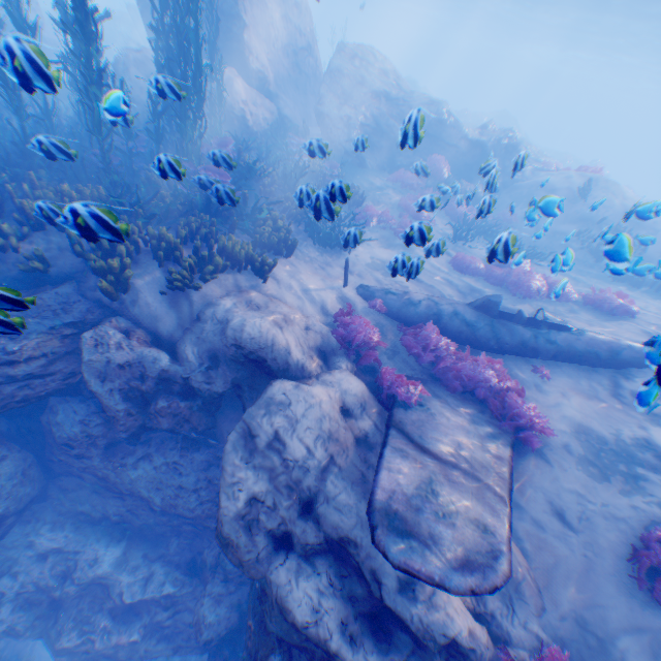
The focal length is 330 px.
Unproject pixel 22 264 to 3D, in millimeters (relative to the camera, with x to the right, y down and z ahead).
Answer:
(-5797, -1233, 6215)

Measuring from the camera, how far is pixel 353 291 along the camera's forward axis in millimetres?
9367

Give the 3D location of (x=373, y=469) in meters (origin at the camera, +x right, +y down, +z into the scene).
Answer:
(0.74, 2.41, 5.73)

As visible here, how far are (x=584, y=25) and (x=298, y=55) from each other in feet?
114

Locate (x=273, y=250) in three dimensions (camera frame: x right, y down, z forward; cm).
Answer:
(-171, -239, 988)

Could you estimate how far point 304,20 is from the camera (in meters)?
17.7

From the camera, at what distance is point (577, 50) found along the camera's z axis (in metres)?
44.8

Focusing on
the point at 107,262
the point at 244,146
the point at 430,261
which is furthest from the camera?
the point at 244,146

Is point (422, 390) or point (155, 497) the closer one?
point (422, 390)

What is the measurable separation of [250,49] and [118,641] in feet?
67.8

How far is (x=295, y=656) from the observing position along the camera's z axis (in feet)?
17.4

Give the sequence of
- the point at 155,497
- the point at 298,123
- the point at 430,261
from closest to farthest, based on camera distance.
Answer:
the point at 155,497 < the point at 430,261 < the point at 298,123

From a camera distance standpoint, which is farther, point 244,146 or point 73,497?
point 244,146

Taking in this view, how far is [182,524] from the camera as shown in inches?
333

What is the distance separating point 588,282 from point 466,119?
2912cm

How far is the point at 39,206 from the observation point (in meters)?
5.00

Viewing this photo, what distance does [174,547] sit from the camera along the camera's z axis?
8617mm

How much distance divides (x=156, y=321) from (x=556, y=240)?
59.2 feet

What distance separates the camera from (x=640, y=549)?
16.4 ft

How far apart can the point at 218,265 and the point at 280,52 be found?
16.5 metres

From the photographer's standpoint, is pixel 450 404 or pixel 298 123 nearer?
pixel 450 404

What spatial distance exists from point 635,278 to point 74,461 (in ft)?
67.1

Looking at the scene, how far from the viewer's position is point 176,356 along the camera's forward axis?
689 cm
